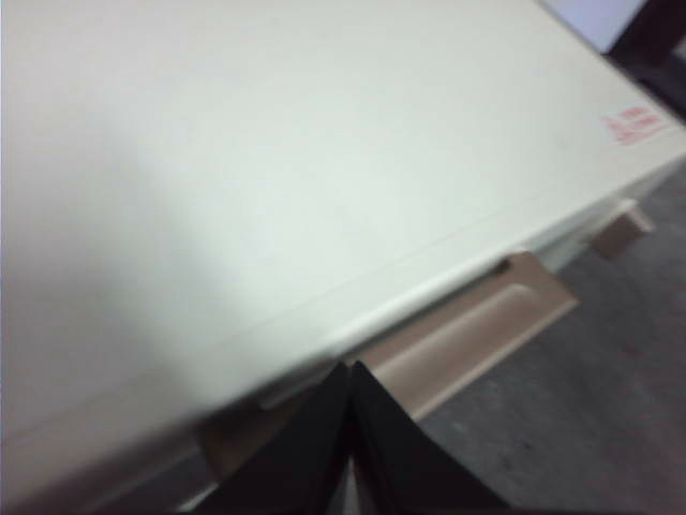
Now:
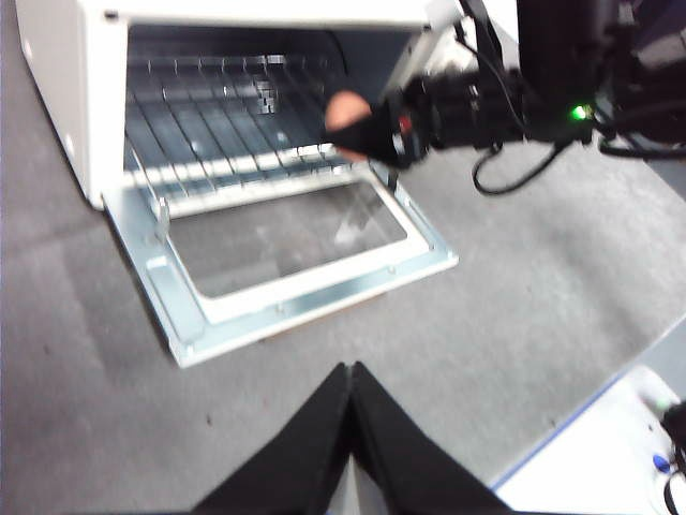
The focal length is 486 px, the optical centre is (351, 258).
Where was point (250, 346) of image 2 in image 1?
out of view
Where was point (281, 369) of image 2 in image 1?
out of view
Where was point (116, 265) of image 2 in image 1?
out of view
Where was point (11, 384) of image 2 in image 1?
out of view
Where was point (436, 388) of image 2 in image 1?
out of view
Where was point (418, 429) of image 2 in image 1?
on the gripper
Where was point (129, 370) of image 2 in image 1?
out of view
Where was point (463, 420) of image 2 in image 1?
out of view
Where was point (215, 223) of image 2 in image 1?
out of view
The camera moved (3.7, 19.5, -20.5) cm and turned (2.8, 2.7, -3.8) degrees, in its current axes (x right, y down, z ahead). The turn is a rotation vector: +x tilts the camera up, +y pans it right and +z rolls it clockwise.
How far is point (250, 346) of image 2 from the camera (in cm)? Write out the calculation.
Match in image 1: out of view, so can't triangulate
Estimated depth ≈ 40.4 cm
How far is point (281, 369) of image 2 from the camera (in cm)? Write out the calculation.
Match in image 1: out of view, so can't triangulate
Estimated depth ≈ 40.1 cm
